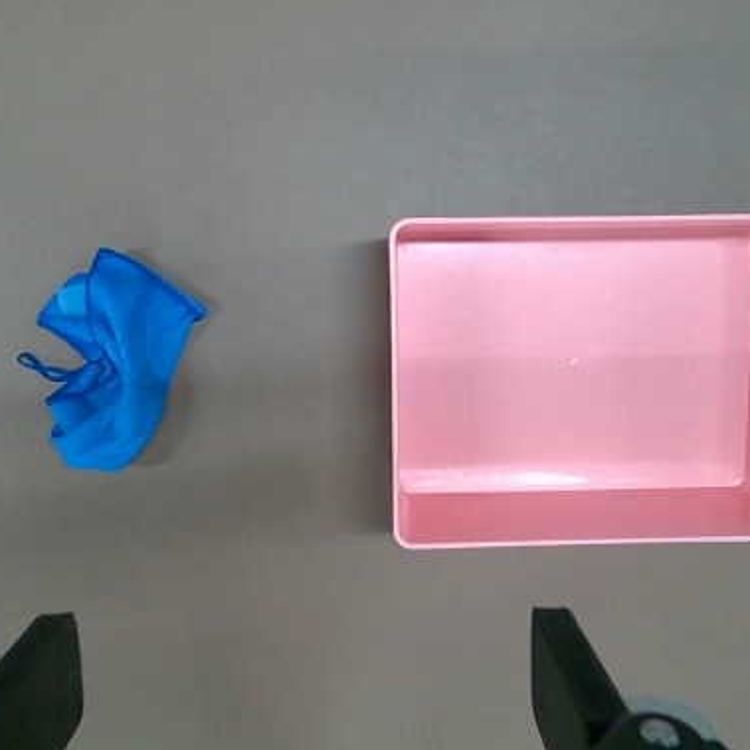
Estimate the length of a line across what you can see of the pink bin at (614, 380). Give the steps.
Actual size ≈ 25.2 cm
Opposite edges: (615, 218), (618, 541)
Apparent size = √((618 - 615)² + (541 - 218)²) = 323 px
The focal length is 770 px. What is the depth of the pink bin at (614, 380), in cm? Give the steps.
Depth = focal length × actual size / apparent size = 770 × 25.2 / 323 = 60.1 cm
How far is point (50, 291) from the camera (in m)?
0.644
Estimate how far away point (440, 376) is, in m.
0.647
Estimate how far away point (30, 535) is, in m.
0.669
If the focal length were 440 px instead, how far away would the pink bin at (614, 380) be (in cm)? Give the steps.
Depth = focal length × actual size / apparent size = 440 × 25.2 / 323 = 34.3 cm
